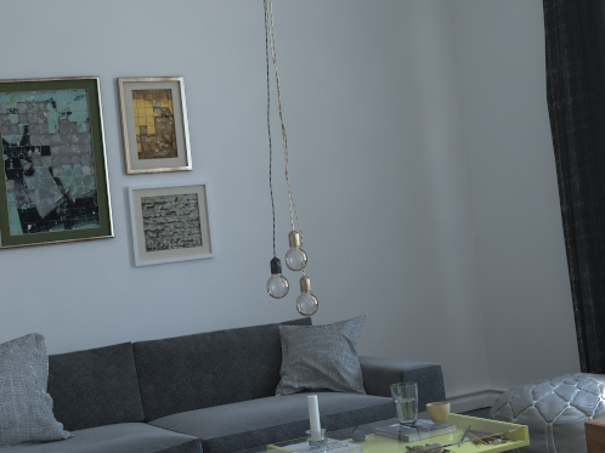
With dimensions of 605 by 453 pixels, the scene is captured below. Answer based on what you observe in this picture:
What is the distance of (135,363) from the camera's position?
16.7 feet

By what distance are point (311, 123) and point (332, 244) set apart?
689 mm

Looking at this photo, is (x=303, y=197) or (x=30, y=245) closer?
(x=30, y=245)

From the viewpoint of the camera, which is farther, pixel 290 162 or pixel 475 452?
pixel 290 162

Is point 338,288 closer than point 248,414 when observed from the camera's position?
No

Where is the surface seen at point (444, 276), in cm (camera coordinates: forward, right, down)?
(631, 84, 29)

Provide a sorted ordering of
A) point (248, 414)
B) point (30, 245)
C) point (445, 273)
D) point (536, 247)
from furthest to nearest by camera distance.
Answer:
1. point (445, 273)
2. point (536, 247)
3. point (30, 245)
4. point (248, 414)

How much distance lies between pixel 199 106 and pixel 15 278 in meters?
1.29

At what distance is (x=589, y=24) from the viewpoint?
512 centimetres

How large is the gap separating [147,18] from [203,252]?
4.09 ft

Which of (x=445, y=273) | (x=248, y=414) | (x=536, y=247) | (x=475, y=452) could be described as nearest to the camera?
(x=475, y=452)

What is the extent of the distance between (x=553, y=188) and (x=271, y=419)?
2134mm

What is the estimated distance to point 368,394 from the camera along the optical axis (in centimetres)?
510

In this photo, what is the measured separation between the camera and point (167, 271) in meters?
5.57

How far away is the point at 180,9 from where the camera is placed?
5.68 meters

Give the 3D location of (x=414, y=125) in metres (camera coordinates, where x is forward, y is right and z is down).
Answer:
(6.28, 0.66, -0.60)

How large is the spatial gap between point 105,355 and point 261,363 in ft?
2.49

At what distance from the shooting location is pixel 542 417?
14.7ft

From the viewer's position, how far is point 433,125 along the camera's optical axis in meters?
6.33

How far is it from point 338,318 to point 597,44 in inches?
81.3

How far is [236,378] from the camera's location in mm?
5217

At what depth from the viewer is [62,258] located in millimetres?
5341

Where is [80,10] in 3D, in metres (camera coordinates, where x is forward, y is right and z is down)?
(5.45, -1.11, -1.09)
